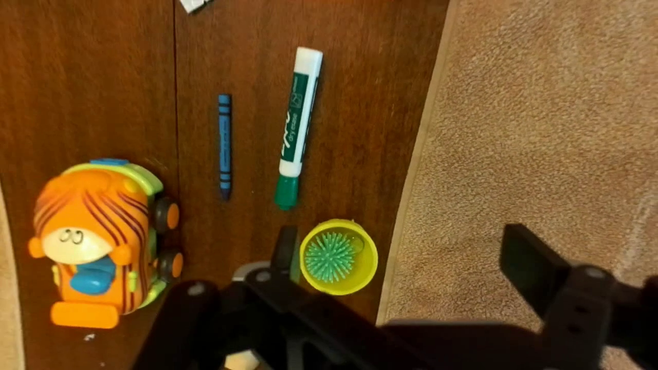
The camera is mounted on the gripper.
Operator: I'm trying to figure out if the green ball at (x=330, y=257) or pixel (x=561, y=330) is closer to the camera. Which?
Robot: pixel (x=561, y=330)
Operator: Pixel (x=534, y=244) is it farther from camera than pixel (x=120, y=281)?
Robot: no
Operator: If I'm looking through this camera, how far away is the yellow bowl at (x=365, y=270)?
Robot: 30.6 cm
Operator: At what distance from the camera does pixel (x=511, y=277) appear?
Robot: 15.0 cm
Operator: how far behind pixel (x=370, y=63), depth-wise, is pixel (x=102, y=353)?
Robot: 8.6 cm
